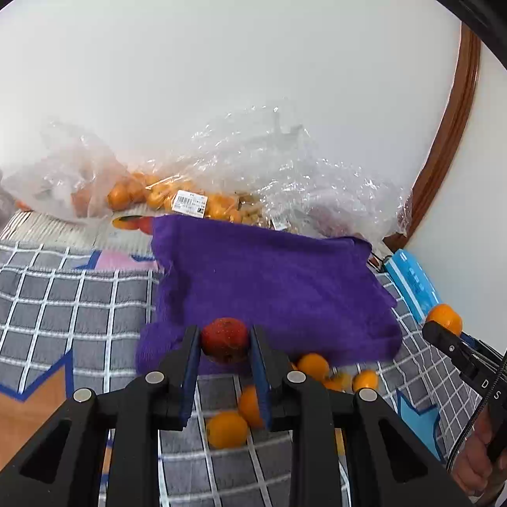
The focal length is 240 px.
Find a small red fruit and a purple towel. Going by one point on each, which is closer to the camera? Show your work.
Small red fruit: pixel (224, 340), depth ~ 10.9 cm
Purple towel: pixel (316, 296), depth ~ 33.1 cm
Depths: 10.9 < 33.1
Answer: small red fruit
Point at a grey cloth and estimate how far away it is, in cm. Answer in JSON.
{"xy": [21, 309], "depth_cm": 19.3}
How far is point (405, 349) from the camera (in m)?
0.288
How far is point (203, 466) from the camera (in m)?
0.146
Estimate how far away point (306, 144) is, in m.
0.414
